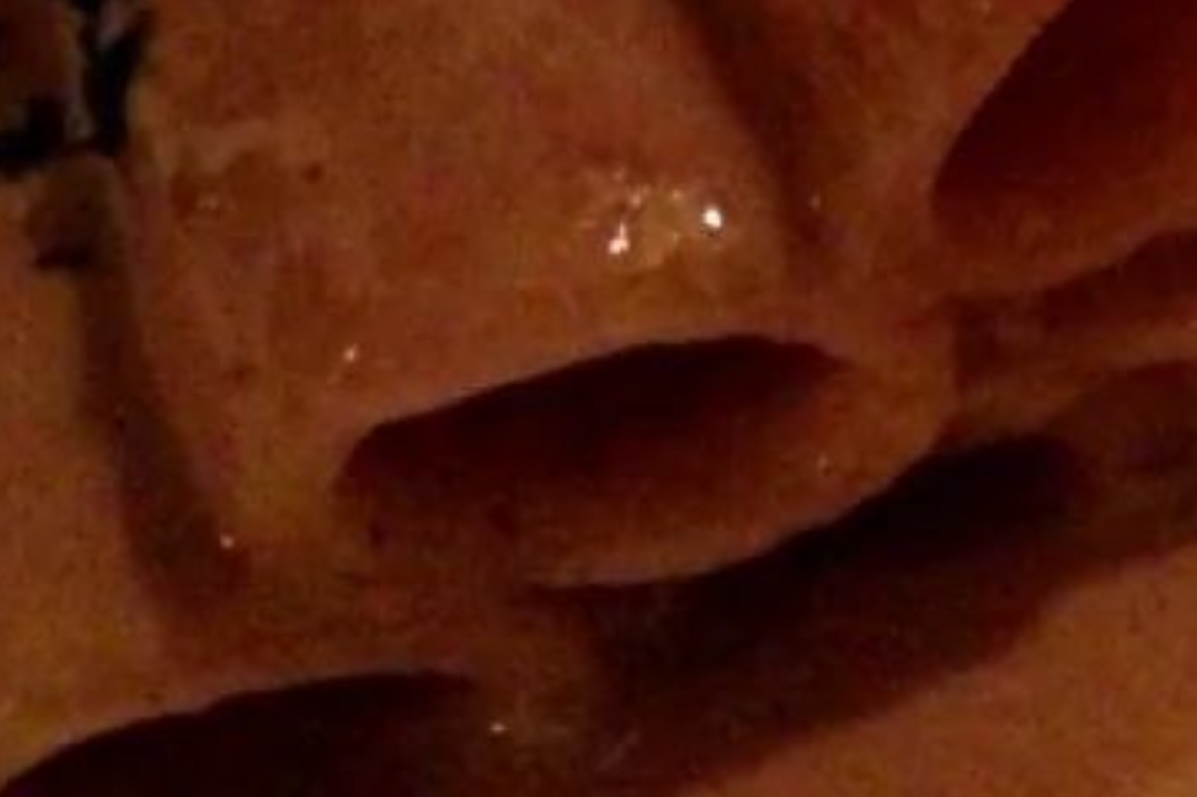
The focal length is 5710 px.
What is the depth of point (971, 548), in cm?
18.5
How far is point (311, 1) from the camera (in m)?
0.16
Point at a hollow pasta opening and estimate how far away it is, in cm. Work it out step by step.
Position in the image: (611, 461)
Opposite edges: (351, 501), (845, 388)
Apparent size = √((845 − 351)² + (501 − 388)²) = 507 px
True size ≈ 1.5 cm
Distance from the camera = focal length × true size / apparent size = 5710 × 1.5 / 507 = 16.9 cm
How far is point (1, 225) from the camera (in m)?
0.17
